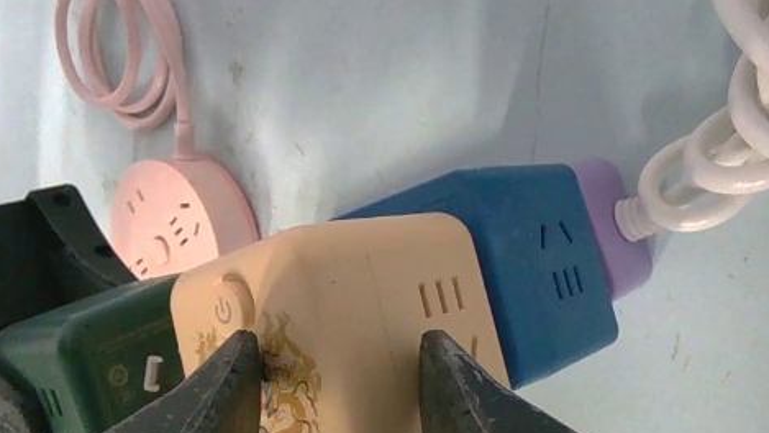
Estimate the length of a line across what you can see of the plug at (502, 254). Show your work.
True size ≈ 5.9 cm
Endpoints: (469, 169), (550, 373)
Apparent size = √((550 - 469)² + (373 - 169)²) = 219 px
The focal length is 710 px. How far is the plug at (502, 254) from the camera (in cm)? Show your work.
Depth = focal length · true size / apparent size = 710 · 5.9 / 219 = 19.1 cm
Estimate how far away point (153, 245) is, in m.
0.39
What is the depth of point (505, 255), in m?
0.18
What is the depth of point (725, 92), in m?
0.22
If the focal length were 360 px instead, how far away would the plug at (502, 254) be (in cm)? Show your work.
Depth = focal length · true size / apparent size = 360 · 5.9 / 219 = 9.7 cm
